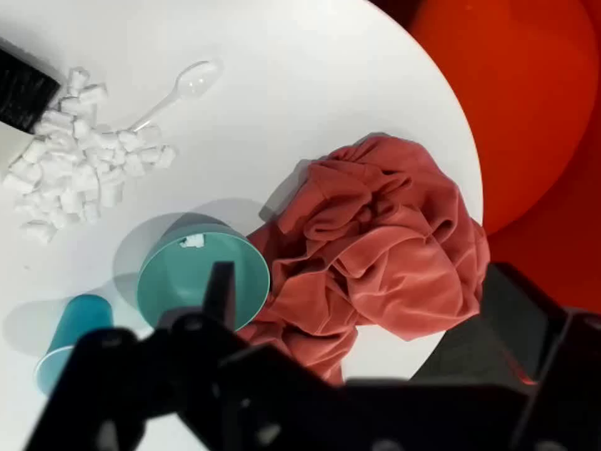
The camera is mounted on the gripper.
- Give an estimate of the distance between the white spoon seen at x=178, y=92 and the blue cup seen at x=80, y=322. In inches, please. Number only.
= 12.2
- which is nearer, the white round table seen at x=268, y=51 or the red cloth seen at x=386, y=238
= white round table
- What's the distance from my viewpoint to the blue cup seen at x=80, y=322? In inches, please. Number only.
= 22.1
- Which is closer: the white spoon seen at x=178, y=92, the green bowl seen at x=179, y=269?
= white spoon
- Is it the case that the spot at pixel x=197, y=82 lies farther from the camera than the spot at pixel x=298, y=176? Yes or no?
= no
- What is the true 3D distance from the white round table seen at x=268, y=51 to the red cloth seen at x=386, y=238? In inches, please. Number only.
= 10.9
